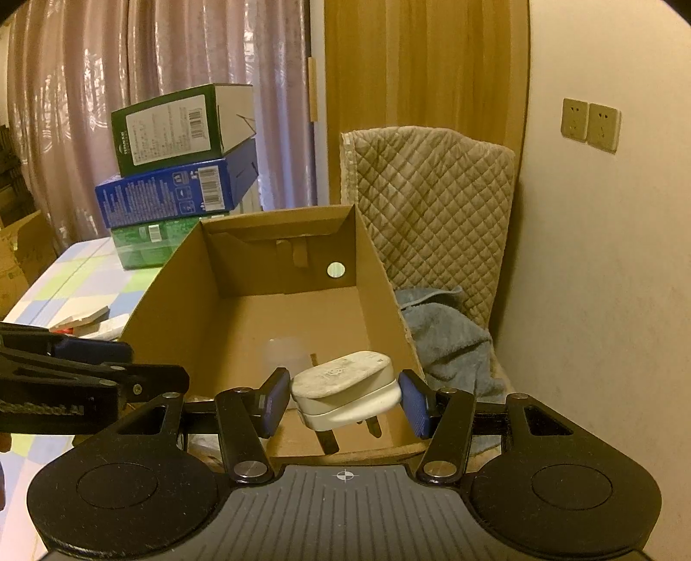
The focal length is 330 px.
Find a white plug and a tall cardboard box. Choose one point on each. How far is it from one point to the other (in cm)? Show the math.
White plug: at (351, 388), depth ≈ 12.2 cm
Tall cardboard box: at (245, 281), depth ≈ 44.9 cm
Difference in the image plane ≈ 15.5 cm
Depth difference = 44.9 - 12.2 = 32.7 cm
Straight-line distance = √(difference in the image plane² + depth difference²) = √(15.5² + 32.7²) = 36.2 cm
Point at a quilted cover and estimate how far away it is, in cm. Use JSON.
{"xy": [432, 193], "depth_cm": 67.2}
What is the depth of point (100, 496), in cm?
3.8
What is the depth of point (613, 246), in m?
0.46
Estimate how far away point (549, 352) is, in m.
0.68
